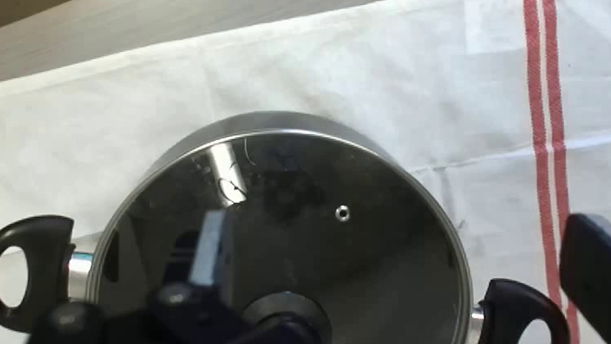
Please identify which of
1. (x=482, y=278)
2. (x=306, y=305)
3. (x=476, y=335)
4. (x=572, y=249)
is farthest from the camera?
(x=482, y=278)

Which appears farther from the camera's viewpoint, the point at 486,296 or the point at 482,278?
the point at 482,278

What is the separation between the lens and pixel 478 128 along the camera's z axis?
1.546 ft

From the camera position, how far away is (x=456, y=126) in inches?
18.52

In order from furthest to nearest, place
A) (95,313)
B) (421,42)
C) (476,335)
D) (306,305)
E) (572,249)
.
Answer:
(421,42), (476,335), (306,305), (572,249), (95,313)

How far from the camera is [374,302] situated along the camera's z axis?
37.3cm

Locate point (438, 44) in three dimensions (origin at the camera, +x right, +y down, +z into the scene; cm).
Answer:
(9.9, -9.5, 45.3)

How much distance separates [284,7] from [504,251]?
0.262 meters

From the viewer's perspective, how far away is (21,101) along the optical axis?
18.04 inches

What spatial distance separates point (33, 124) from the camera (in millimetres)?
464

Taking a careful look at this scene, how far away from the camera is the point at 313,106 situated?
1.524ft

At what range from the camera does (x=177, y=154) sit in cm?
37.3

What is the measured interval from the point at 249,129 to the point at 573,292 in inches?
9.29

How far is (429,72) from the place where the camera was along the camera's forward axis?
18.06 inches

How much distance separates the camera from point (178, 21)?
0.445 metres

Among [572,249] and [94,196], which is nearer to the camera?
[572,249]

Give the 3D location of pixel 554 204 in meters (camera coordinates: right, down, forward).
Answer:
(0.198, 0.026, 0.488)

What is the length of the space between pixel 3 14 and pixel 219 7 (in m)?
1.091

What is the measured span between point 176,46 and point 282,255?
188mm

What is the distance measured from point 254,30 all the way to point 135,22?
0.090 m

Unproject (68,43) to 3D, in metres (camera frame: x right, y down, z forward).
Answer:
(-0.180, -0.098, 0.447)

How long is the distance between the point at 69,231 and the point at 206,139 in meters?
0.112

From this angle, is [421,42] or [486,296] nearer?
[486,296]
